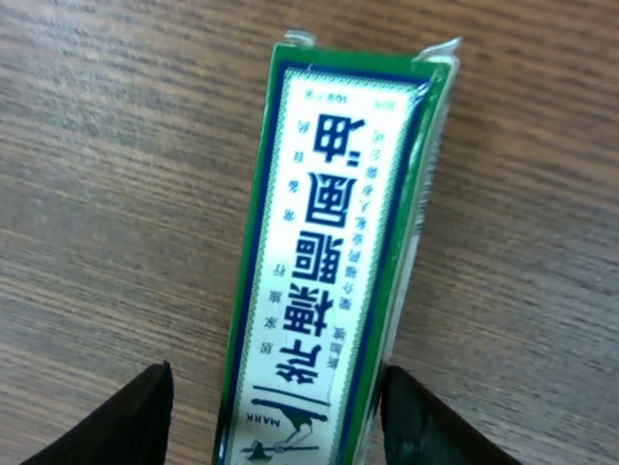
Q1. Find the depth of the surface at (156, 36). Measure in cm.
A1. about 10.1 centimeters

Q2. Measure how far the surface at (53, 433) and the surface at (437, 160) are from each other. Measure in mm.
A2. about 132 millimeters

